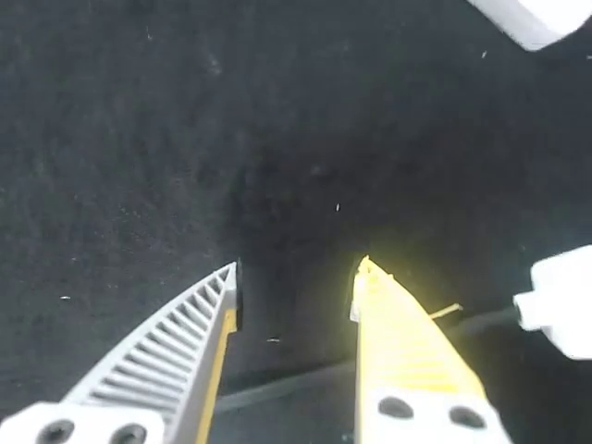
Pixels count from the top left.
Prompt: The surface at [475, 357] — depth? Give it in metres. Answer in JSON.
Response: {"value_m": 0.137}

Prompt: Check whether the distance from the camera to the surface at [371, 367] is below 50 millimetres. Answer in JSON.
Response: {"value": false}

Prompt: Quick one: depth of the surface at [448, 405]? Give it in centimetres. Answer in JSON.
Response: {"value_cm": 7.3}

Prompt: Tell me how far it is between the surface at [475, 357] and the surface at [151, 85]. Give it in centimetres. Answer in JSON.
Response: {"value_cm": 13.3}

